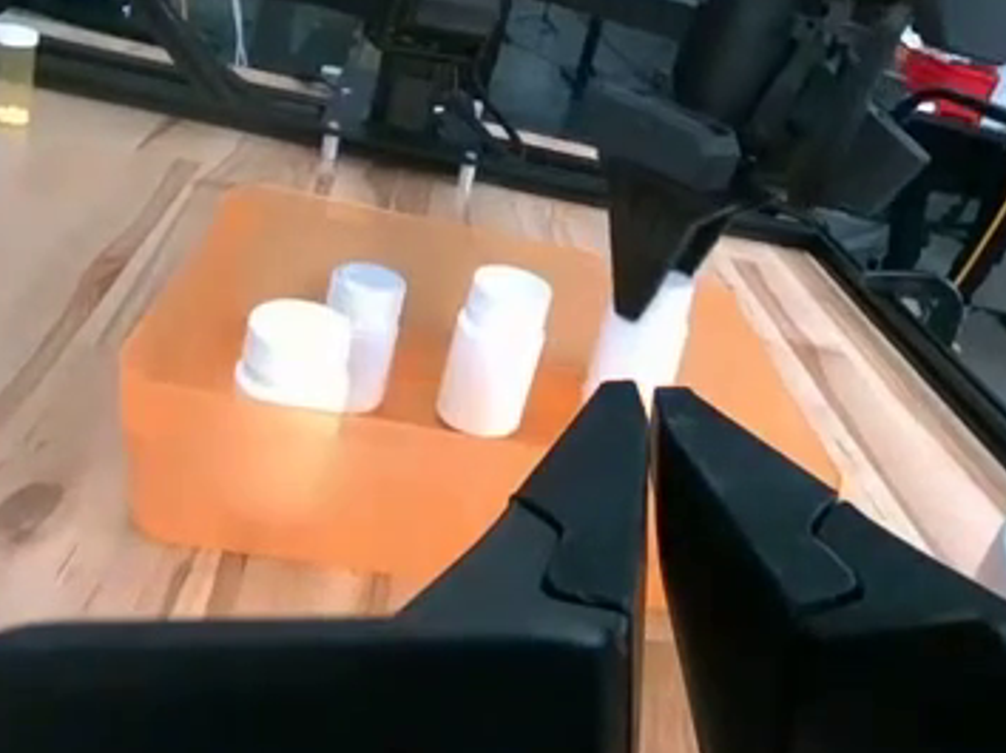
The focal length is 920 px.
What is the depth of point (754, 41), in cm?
34.8
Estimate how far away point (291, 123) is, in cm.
71.4
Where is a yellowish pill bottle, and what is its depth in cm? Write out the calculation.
Position in the image: (15, 41)
Opposite edges: (14, 24), (14, 126)
Size in the image = 126 − 24 = 102 px
Actual size ≈ 6.6 cm
Distance = focal length × actual size / size in the image = 920 × 6.6 / 102 = 59.5 cm
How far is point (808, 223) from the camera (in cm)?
83.3
